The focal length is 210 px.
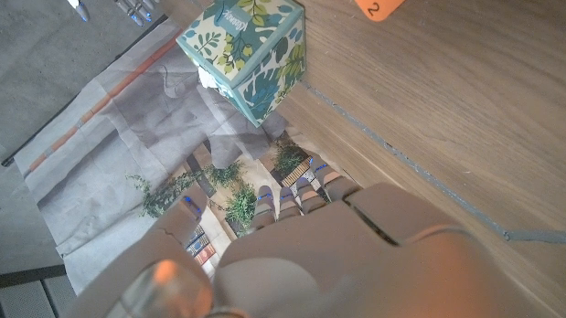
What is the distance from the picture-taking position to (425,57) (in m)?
0.185

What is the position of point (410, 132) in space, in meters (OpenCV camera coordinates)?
(0.166, -0.031, 0.270)

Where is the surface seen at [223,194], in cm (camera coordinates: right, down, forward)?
(-17.8, 9.8, 61.0)

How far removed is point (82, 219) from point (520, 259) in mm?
1093

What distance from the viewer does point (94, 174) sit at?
28.43 inches

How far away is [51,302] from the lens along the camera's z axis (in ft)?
3.691

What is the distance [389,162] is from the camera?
1.196ft

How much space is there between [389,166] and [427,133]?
13.4 centimetres

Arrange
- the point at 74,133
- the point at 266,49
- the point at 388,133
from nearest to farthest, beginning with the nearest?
the point at 266,49, the point at 388,133, the point at 74,133

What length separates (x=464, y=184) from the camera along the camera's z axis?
26.2 centimetres

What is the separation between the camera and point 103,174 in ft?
2.357

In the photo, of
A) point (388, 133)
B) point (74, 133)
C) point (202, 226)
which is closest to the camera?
point (388, 133)

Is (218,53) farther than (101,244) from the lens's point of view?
No

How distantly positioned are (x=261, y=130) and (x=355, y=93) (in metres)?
0.423

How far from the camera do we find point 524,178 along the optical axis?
0.197 metres

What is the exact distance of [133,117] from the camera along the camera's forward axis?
29.83 inches

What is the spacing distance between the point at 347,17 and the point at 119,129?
0.860 metres

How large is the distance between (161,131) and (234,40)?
0.614 m

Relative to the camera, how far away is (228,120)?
0.717 metres

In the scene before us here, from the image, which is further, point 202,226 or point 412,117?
point 202,226

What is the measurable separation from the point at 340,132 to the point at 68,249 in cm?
90.9

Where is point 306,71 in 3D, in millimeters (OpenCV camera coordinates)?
(41, -138, 357)
